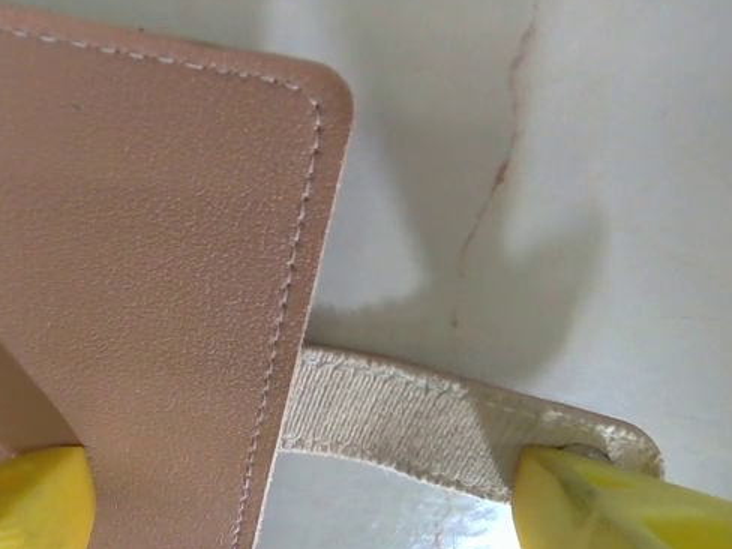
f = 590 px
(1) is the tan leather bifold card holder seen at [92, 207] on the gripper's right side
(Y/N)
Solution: N
